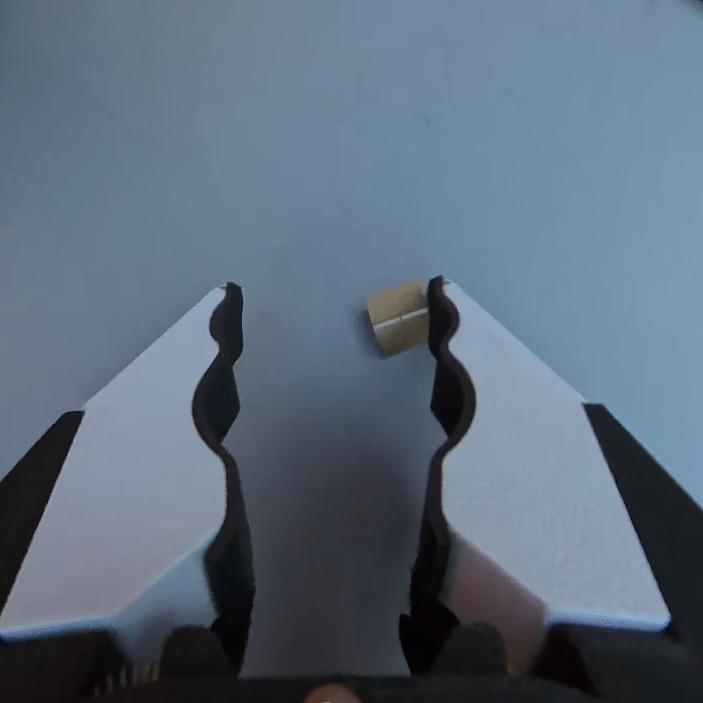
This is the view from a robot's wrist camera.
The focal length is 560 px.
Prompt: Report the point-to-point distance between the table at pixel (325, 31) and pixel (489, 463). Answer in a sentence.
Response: The segment joining the table at pixel (325, 31) and pixel (489, 463) has a length of 6.4 inches.

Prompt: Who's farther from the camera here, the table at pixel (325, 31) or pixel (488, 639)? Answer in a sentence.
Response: Seen from the camera, of the table at pixel (325, 31) and pixel (488, 639) the further one is the table at pixel (325, 31).

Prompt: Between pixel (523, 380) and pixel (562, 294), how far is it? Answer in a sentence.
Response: The distance separating pixel (562, 294) and pixel (523, 380) is roughly 2.5 inches.

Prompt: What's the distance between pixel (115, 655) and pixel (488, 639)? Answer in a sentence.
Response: In the real scene, pixel (115, 655) and pixel (488, 639) are separated by 1.6 inches, point to point.

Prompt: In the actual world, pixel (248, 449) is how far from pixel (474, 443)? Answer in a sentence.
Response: Pixel (248, 449) and pixel (474, 443) sit about 3.6 inches from each other.

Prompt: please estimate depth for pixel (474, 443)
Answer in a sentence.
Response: By my estimate, pixel (474, 443) is 3.4 inches from the camera.

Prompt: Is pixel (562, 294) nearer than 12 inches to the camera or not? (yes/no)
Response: yes

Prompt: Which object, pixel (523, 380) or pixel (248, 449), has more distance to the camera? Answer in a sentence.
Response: Of pixel (523, 380) and pixel (248, 449), the more distant from the viewpoint is pixel (248, 449).

